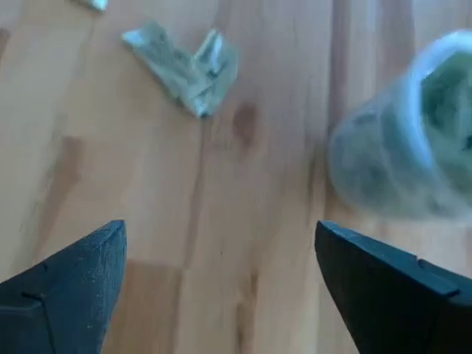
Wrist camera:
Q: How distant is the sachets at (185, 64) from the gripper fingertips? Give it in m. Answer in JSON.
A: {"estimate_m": 0.14}
